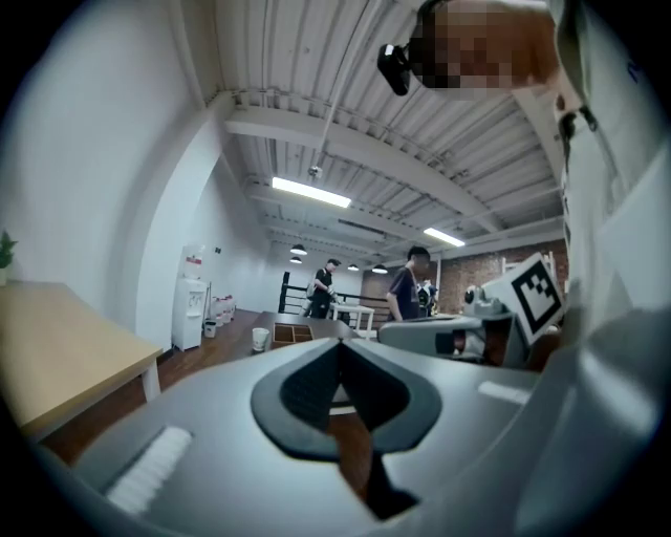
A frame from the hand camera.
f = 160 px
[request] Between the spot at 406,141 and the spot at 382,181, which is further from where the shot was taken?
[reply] the spot at 382,181
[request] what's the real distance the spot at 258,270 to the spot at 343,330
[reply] 4.11 meters
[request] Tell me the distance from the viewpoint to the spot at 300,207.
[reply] 3.24 meters
